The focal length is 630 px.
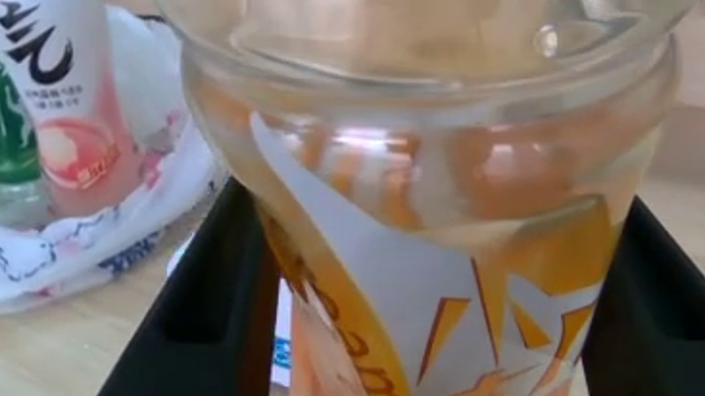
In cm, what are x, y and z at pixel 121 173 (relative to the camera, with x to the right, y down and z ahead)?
(-16.0, -1.7, 44.1)

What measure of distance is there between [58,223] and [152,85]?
16.6cm

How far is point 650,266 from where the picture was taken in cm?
9.3

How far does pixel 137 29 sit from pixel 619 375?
51.0 cm

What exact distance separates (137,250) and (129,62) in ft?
0.581

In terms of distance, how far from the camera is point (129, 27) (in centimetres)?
51.7

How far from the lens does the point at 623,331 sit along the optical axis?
0.280ft

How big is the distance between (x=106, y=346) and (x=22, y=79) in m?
0.175

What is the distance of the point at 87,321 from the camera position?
0.375 m

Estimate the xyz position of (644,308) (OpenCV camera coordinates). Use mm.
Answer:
(39, 15, 84)

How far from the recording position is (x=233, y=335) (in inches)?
3.27

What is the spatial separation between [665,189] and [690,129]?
0.101m

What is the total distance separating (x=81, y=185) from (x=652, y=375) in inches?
16.47

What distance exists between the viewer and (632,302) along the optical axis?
84mm

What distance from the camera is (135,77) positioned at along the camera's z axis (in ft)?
1.667

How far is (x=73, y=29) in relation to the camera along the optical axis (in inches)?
15.15

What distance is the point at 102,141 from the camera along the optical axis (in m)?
0.426

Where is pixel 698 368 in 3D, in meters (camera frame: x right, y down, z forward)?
(0.042, 0.021, 0.075)
